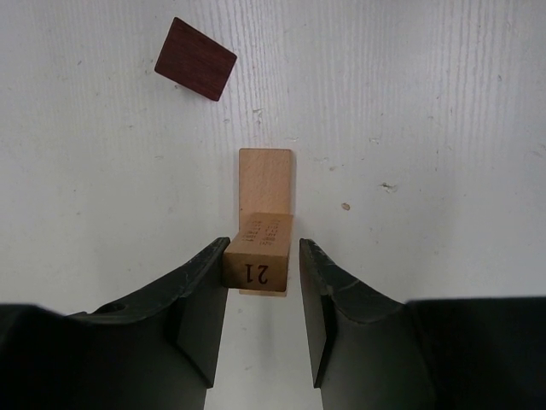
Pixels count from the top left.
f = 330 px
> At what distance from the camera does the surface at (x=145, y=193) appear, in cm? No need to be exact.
22
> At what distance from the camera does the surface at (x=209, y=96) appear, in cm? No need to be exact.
20
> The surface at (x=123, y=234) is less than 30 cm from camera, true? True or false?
true
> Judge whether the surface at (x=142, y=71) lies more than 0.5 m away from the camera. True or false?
false
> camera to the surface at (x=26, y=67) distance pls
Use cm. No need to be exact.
21
